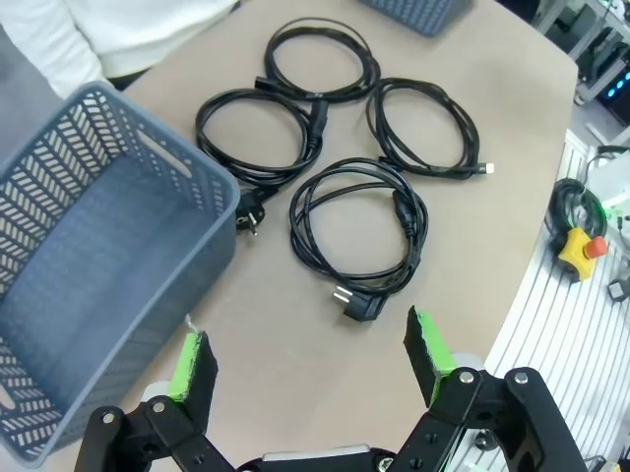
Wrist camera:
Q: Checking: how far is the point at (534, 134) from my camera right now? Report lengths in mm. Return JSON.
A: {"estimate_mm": 511}
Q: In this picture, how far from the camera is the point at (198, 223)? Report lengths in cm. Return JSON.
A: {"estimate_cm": 38.1}
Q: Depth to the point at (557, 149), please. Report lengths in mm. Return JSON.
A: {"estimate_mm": 510}
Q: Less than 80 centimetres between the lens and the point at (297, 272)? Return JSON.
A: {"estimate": true}
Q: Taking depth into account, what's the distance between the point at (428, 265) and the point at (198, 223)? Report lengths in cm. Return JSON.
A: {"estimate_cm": 26.8}
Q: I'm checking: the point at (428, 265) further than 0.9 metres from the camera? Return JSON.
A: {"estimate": false}
